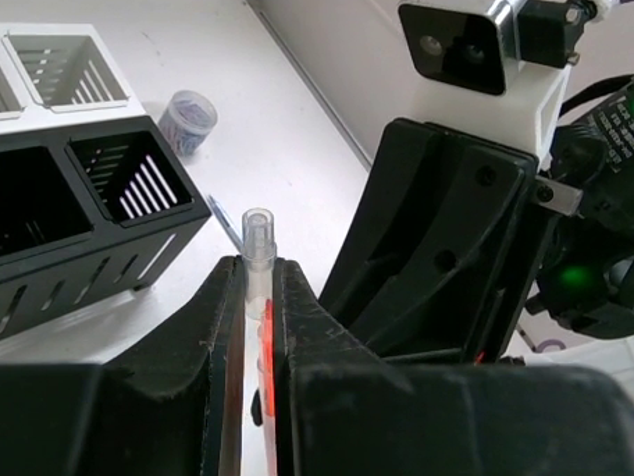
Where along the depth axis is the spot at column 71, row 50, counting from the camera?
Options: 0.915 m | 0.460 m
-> 0.460 m
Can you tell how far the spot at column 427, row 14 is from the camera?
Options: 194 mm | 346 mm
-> 194 mm
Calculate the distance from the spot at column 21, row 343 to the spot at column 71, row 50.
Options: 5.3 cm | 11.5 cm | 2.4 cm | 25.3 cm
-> 25.3 cm
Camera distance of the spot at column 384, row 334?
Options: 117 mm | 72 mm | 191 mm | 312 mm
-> 191 mm
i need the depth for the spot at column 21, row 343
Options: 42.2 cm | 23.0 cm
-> 42.2 cm
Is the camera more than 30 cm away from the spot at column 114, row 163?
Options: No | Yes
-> Yes
